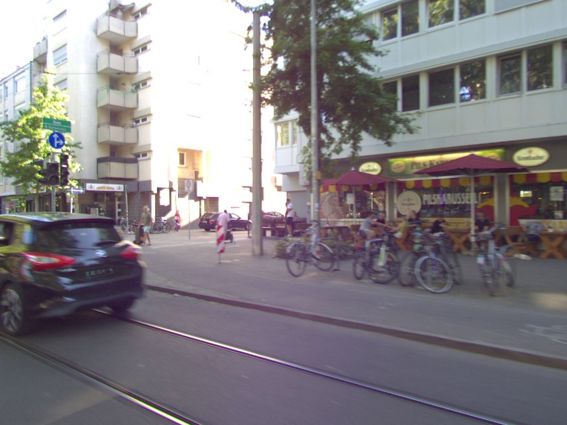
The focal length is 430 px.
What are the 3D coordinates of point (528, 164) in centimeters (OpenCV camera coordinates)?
(776, -151, 1447)

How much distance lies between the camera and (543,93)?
13401mm

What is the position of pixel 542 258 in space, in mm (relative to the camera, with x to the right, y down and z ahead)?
(7309, 1256, 12957)

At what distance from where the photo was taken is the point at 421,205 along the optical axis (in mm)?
16645

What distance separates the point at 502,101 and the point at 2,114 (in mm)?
45113

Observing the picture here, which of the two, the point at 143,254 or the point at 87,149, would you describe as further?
the point at 87,149

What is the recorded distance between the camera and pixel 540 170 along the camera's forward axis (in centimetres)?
1435

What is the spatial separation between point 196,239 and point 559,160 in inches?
1071

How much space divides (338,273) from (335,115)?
5831mm

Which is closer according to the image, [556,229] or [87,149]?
[556,229]

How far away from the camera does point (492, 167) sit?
12.7 m

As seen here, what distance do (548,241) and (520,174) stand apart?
7.22 ft

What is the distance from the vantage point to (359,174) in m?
16.0

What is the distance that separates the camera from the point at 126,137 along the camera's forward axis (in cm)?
3170

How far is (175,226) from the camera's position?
31392mm

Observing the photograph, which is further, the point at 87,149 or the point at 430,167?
the point at 87,149

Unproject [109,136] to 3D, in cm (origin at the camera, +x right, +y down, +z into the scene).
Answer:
(-1301, -553, 3060)

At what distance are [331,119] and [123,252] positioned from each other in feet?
33.8

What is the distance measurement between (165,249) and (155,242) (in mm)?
154

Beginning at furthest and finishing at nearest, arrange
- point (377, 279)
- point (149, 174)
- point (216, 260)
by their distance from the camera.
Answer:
point (149, 174) → point (216, 260) → point (377, 279)

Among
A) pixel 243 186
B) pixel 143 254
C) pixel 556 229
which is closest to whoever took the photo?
pixel 143 254

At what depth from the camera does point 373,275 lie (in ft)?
28.8

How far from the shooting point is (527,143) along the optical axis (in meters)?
14.5
